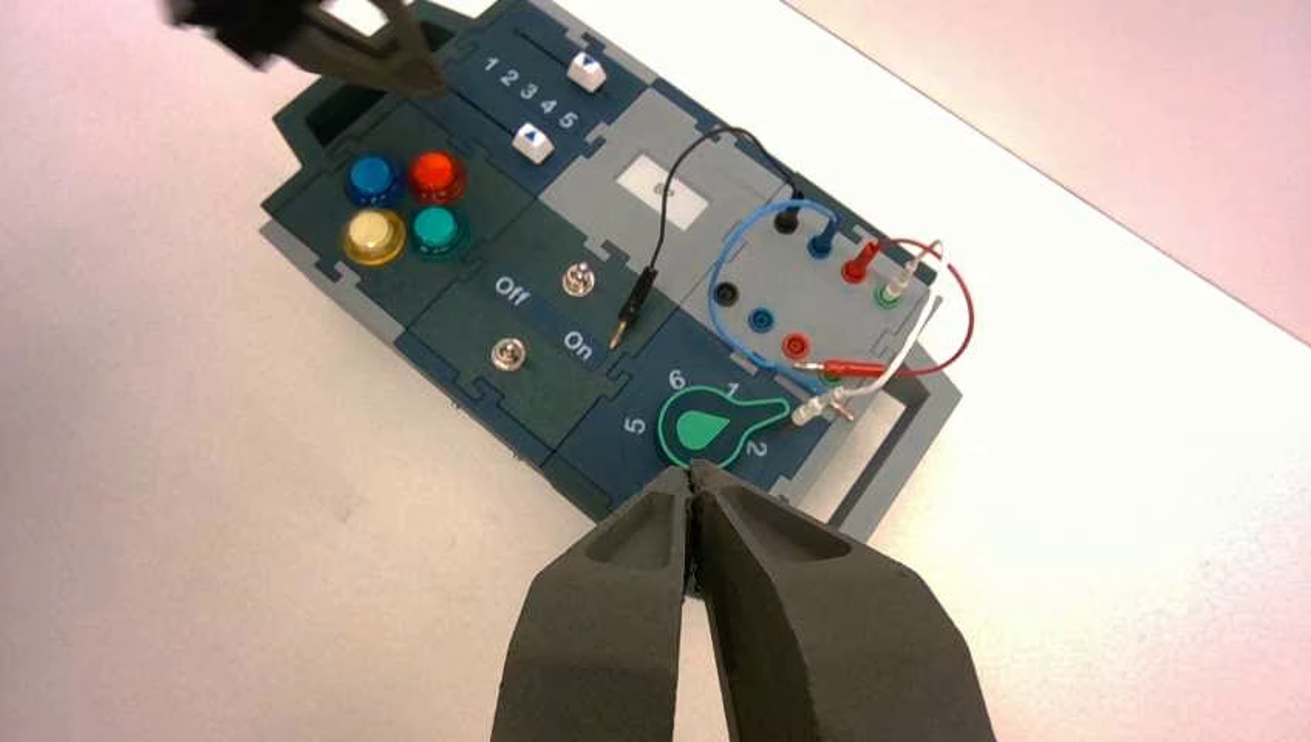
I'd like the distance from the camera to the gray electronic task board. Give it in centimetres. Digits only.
35.5
